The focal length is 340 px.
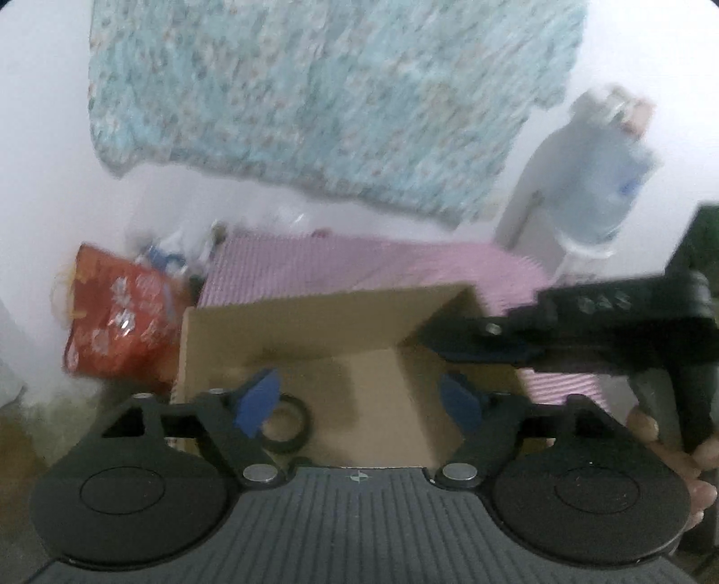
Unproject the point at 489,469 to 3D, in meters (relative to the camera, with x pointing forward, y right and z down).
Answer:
(0.062, 0.028, 0.038)

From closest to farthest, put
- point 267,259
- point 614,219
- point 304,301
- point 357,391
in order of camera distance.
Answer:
point 304,301 → point 357,391 → point 267,259 → point 614,219

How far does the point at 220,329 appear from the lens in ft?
1.042

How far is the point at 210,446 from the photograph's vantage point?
7.3cm

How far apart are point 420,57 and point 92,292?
0.941 meters

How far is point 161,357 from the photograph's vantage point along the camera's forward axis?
656mm

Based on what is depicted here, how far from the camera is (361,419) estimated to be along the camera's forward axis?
0.361 metres

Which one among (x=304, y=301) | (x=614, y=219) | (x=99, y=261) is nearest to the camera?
(x=304, y=301)

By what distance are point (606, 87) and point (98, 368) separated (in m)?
1.515

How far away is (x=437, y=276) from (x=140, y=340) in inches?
23.90

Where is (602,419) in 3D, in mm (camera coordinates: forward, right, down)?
(69, 67, 34)

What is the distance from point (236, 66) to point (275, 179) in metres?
0.352

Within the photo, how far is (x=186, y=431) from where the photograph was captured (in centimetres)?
8.1

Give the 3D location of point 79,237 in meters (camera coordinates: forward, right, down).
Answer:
(0.634, -0.721, -0.146)

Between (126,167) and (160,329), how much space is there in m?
0.517

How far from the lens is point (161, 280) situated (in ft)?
2.506

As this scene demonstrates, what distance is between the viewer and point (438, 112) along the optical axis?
778mm

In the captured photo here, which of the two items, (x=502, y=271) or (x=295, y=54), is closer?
(x=502, y=271)

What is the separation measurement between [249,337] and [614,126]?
103.6 centimetres

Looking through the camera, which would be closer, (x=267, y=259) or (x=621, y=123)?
(x=267, y=259)

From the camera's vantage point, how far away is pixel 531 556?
0.115ft

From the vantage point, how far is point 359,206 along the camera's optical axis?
997 mm
